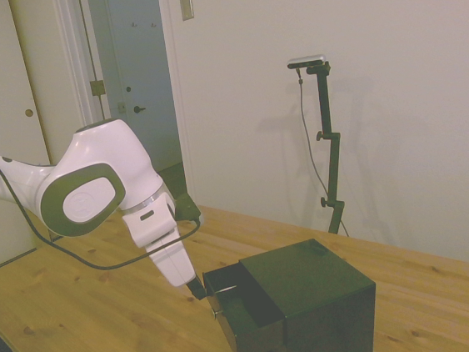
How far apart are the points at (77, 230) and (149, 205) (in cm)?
10.6
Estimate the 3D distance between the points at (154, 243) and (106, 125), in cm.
17.8
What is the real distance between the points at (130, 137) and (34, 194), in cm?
15.5
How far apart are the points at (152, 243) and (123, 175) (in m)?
0.10
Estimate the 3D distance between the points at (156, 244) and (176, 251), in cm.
3.0
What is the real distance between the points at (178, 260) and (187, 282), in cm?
11.0
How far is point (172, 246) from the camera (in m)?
0.45
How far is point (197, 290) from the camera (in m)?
0.56
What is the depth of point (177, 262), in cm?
45.4
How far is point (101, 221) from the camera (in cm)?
44.0
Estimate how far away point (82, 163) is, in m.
0.44
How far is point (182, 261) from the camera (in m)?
0.46
